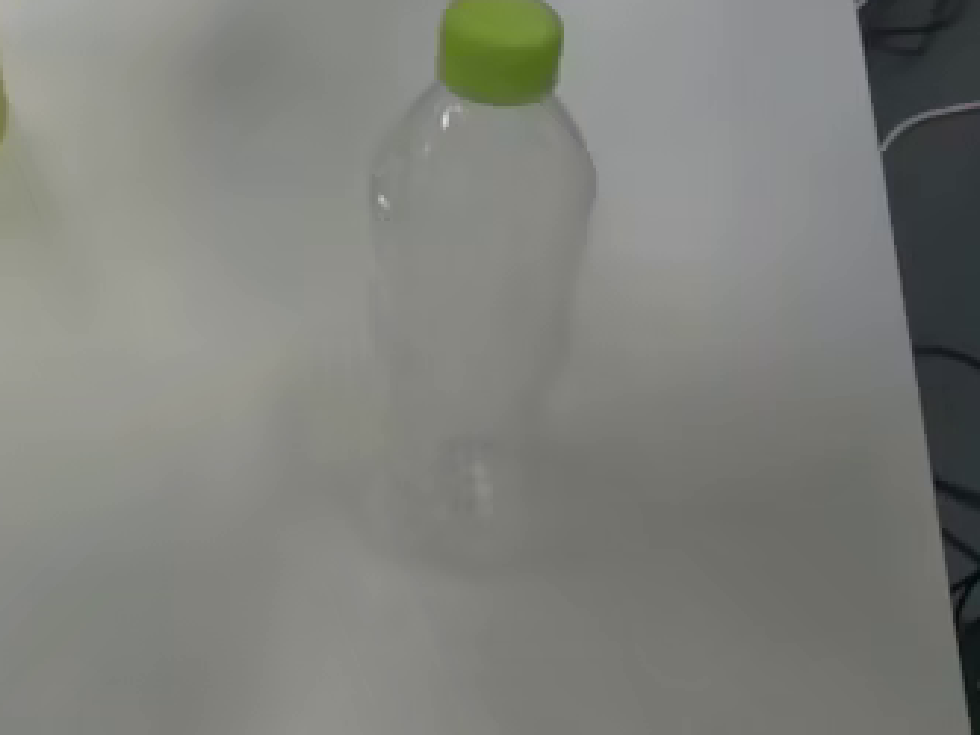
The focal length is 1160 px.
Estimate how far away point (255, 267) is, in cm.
52.5
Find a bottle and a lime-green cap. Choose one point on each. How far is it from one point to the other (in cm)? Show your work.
Bottle: at (482, 211), depth: about 31.2 cm
Lime-green cap: at (482, 45), depth: about 28.3 cm
Offset across the image: about 3.3 cm
Depth offset = 31.2 - 28.3 = 2.9 cm
Distance = sqrt(offset across the image^2 + depth offset^2) = sqrt(3.3^2 + 2.9^2) = 4.4 cm
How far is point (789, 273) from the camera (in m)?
0.546
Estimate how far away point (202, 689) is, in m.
0.402
